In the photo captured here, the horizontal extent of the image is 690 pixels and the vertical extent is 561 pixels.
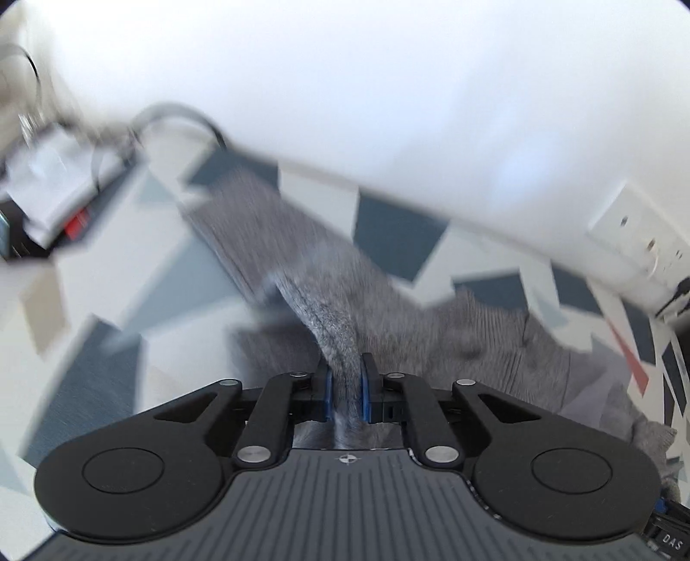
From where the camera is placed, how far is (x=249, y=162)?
32.5cm

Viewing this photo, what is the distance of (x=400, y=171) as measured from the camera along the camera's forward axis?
328 millimetres

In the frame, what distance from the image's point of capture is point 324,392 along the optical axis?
96 millimetres

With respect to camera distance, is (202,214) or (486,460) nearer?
(486,460)

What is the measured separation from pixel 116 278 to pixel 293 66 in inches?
9.43

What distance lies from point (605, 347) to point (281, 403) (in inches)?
15.91

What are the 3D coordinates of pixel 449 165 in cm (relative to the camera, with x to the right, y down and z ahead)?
(10.6, -12.6, 31.0)

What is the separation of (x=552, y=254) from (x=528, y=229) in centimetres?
6.0

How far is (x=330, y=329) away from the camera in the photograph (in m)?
0.151

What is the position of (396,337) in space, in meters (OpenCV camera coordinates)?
(0.034, 0.036, 0.220)

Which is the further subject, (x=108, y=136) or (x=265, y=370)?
(x=108, y=136)

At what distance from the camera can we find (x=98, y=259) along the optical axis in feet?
0.717

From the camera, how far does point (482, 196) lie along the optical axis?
32.7cm

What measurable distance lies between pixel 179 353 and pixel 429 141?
29.3cm

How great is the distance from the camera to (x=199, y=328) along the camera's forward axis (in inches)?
8.15

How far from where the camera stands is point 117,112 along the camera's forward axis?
29.3cm

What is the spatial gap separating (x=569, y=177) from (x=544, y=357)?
0.199 m

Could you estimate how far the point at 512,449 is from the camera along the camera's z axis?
0.058 metres

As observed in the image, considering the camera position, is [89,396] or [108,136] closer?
[89,396]

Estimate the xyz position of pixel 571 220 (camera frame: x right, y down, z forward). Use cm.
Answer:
(27.2, -7.9, 31.9)

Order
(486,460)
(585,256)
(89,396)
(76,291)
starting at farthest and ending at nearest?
(585,256), (76,291), (89,396), (486,460)

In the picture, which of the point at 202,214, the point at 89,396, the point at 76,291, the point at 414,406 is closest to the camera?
the point at 414,406

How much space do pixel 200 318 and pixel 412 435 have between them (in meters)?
0.187
